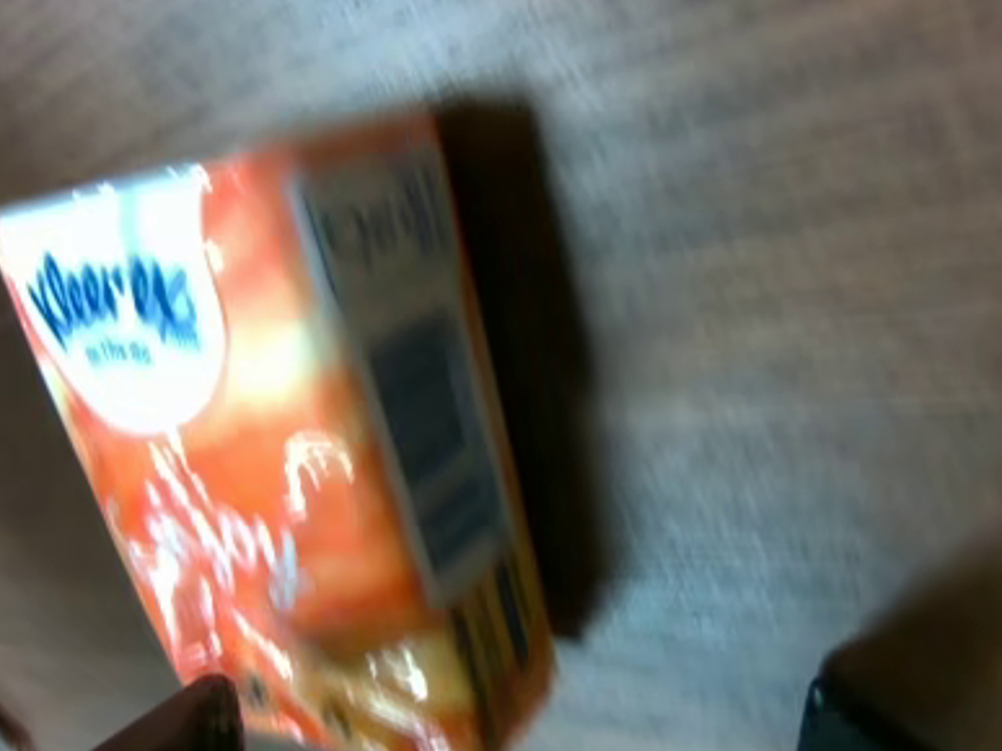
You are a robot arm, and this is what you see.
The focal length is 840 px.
The longest visible dimension of the barcode at x=420, y=376 is 25 mm.
